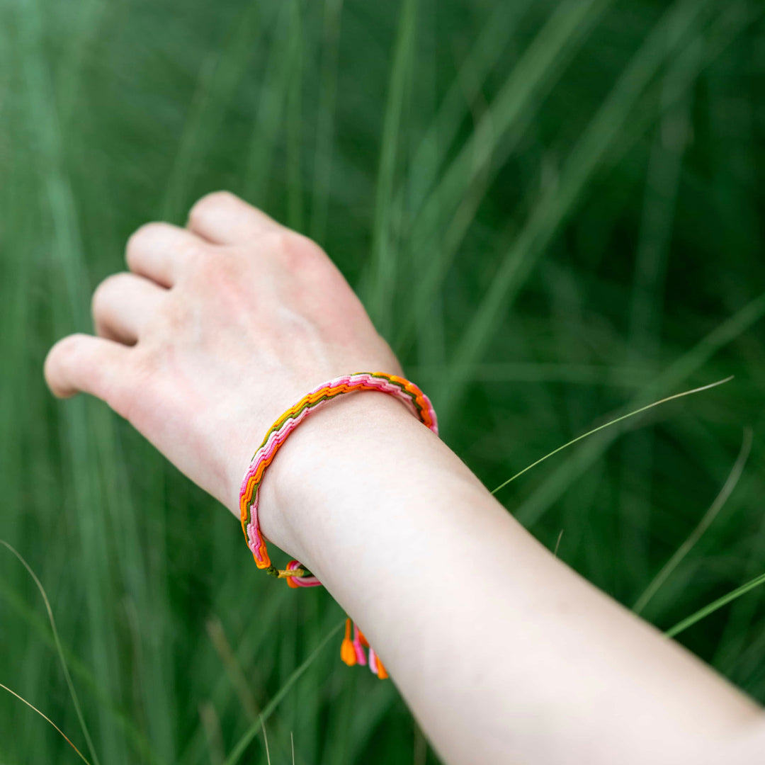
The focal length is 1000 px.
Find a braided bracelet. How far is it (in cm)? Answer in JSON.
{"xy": [267, 457], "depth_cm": 28.5}
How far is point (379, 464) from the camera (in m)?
0.267
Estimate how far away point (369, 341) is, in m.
0.343
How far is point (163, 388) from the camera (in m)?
0.326
